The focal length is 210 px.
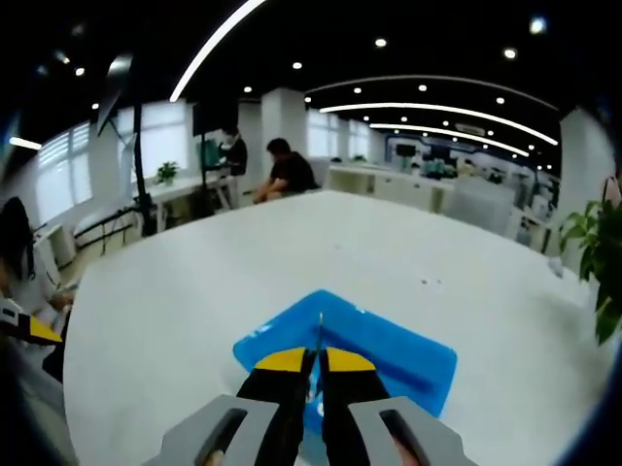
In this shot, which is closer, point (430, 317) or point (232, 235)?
point (430, 317)

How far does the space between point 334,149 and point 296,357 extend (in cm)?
568.0

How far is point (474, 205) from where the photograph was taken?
103.1cm

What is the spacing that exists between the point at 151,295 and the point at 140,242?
349mm

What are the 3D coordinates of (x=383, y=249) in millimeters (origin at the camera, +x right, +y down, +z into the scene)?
(161, 5, 458)

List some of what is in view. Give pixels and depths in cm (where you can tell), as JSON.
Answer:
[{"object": "tweezers", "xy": [320, 335]}, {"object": "container", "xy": [398, 354], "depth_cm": 17.8}]

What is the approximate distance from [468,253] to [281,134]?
12.654 feet

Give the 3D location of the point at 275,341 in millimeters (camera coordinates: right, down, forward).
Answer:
(-39, 95, 189)

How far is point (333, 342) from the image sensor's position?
8.66 inches

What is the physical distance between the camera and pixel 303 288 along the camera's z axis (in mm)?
325

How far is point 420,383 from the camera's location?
0.16 meters

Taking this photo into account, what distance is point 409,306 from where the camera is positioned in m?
0.28

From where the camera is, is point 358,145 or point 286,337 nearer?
point 286,337

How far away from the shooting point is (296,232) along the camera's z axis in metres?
0.54

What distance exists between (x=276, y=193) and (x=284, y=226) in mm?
1483

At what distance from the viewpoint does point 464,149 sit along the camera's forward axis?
3552mm

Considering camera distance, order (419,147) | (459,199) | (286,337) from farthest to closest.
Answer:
(419,147)
(459,199)
(286,337)

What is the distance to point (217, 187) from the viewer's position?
194.6 centimetres
